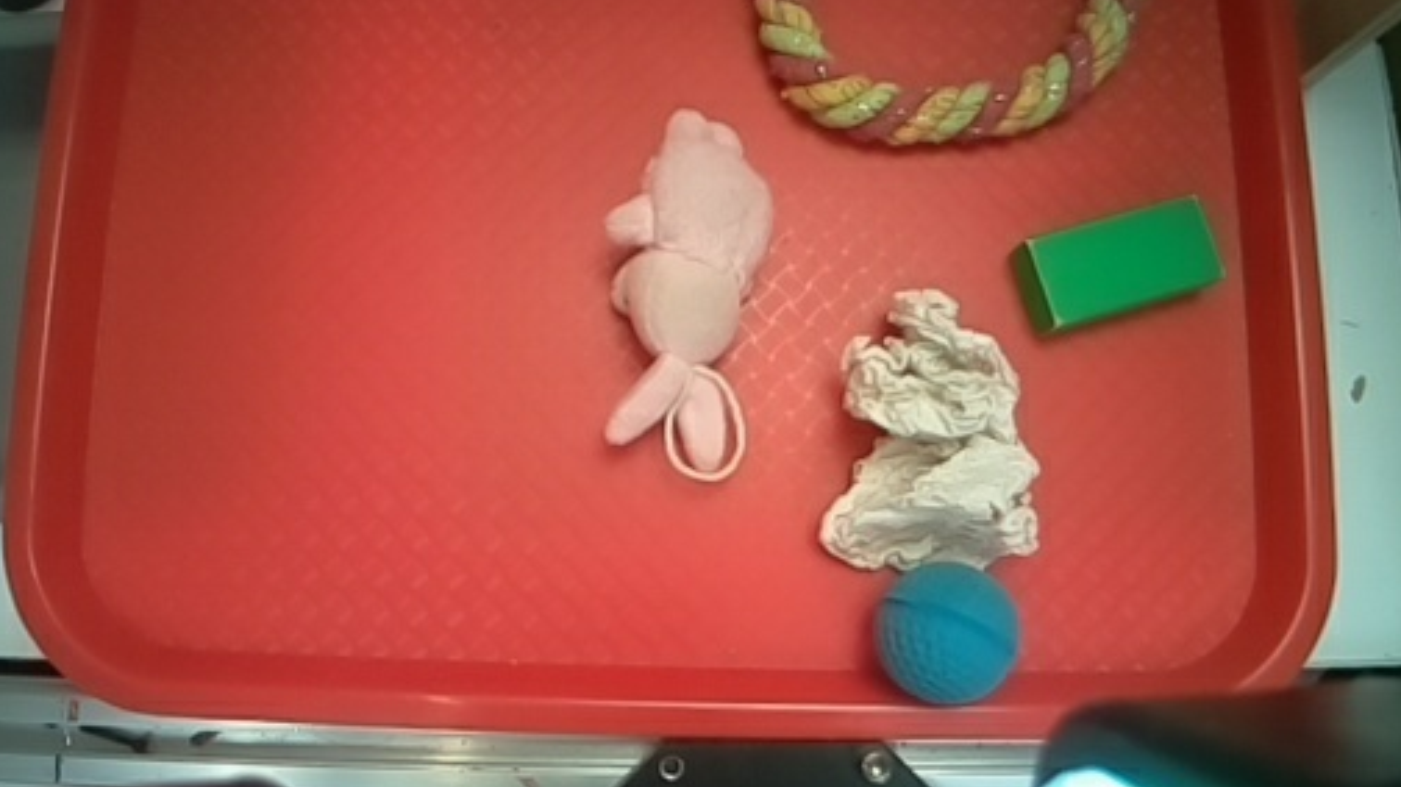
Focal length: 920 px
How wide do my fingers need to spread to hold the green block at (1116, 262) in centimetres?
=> 3.1cm.
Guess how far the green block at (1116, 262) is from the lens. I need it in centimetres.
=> 28.4cm.
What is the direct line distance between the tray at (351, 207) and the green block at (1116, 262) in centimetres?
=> 24.2cm.
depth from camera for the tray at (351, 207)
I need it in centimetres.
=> 28.9cm.
